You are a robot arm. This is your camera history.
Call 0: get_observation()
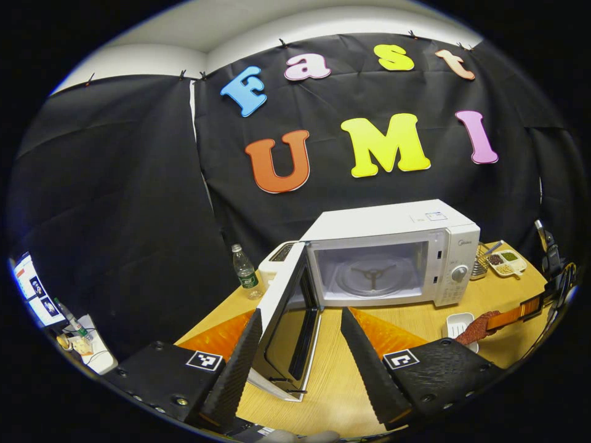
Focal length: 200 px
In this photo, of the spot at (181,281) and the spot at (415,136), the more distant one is the spot at (181,281).
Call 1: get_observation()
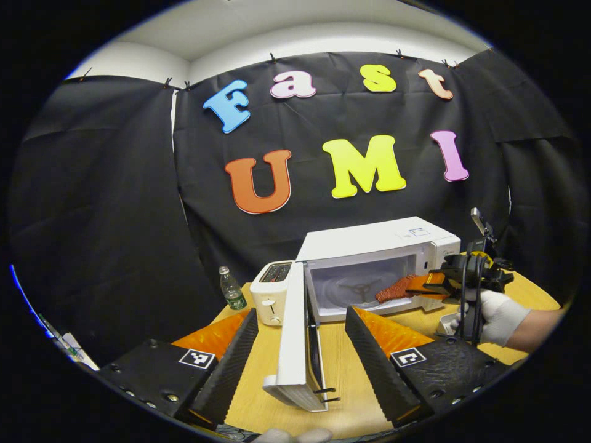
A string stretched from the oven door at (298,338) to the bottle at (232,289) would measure thirty-nine centimetres.
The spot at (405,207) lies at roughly seventy-seven centimetres from the camera.
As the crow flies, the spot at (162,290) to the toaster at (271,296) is fifty-six centimetres.
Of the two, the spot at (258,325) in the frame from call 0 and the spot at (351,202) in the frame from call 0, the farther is the spot at (351,202) in the frame from call 0.
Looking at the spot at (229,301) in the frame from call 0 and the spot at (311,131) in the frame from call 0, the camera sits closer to the spot at (229,301) in the frame from call 0.
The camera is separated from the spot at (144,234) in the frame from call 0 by sixty-six centimetres.
